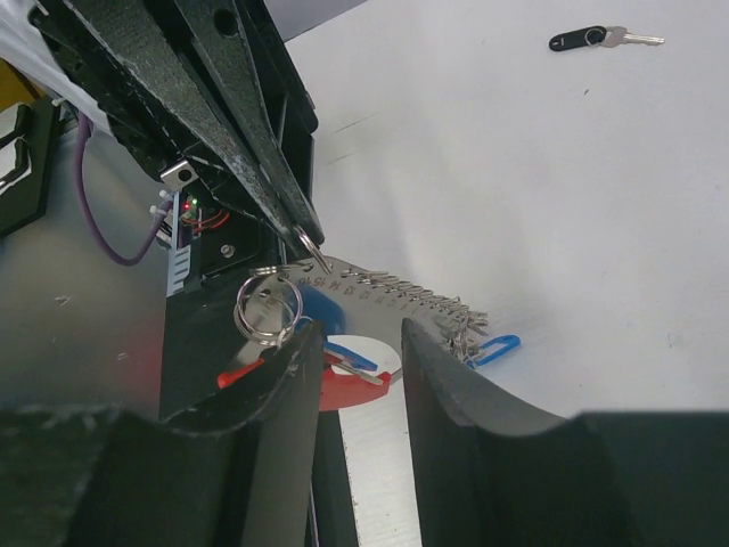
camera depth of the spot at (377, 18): 53.9 centimetres
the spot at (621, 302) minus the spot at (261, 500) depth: 22.8 centimetres
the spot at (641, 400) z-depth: 26.6 centimetres
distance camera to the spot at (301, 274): 15.5 centimetres
